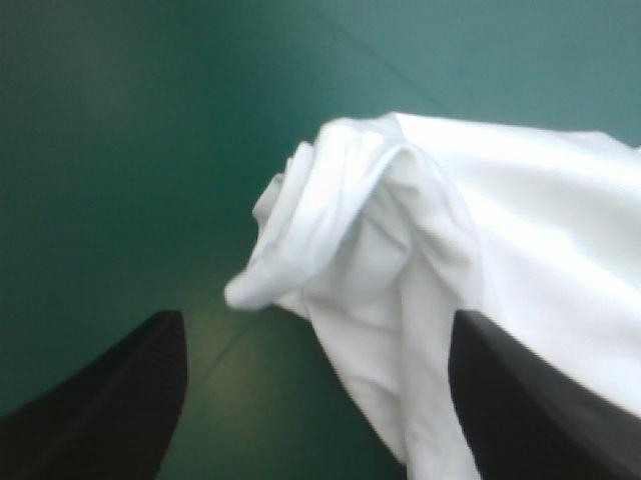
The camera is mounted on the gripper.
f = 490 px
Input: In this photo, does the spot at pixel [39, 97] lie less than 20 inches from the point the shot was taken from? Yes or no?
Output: Yes.
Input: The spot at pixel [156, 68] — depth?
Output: 208 millimetres.
